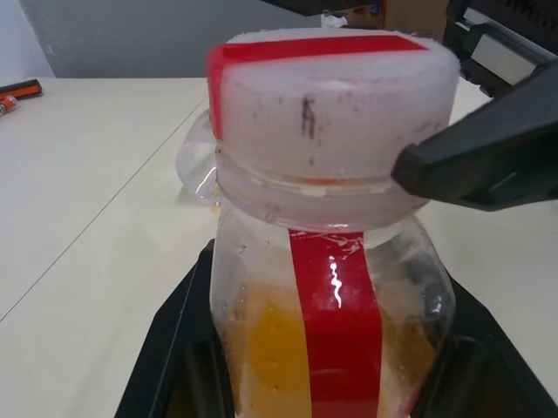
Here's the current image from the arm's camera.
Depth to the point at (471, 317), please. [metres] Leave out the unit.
0.065
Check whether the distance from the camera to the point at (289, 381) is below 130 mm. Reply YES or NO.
YES
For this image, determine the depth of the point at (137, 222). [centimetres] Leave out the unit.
28.1
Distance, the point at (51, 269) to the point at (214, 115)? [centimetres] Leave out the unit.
24.6
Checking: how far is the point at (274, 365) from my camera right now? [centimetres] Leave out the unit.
6.2
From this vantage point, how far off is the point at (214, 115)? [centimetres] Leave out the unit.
6.2
